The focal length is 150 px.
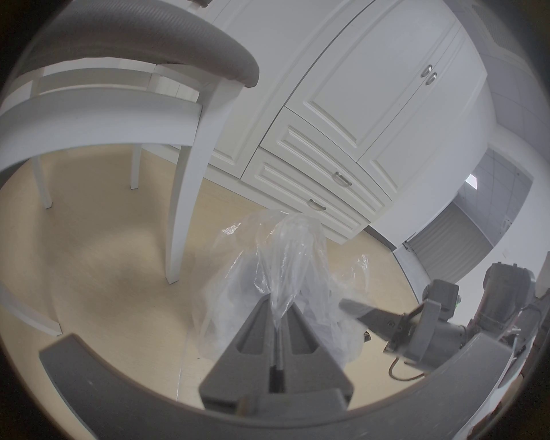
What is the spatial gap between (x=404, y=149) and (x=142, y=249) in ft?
3.58

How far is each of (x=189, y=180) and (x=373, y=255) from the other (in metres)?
1.57

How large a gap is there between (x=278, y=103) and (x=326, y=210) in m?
0.56

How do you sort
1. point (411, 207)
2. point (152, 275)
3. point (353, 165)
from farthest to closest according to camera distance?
point (411, 207), point (353, 165), point (152, 275)

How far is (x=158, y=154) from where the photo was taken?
56.0 centimetres

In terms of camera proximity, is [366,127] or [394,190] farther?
[394,190]

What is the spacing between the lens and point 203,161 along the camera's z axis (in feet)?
0.46

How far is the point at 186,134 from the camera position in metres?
0.10

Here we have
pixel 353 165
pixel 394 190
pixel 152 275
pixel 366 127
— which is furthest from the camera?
pixel 394 190

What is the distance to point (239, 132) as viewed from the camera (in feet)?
1.72

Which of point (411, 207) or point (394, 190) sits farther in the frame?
point (411, 207)

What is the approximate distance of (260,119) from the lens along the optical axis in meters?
0.49

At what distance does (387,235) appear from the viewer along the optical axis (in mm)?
1708

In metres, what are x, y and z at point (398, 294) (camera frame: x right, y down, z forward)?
(1.141, 0.684, 1.027)

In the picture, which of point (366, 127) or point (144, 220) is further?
point (366, 127)

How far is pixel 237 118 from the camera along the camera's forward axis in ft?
1.60

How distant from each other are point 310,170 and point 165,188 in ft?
1.97

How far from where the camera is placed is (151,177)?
47.2 cm

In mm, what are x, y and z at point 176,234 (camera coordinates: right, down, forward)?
(-146, 21, 195)

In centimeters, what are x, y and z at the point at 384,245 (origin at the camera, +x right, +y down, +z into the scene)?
(161.8, 35.6, 185.4)

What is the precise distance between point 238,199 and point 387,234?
197.2 cm

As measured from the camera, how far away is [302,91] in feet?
1.39

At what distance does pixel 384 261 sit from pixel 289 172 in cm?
151.4
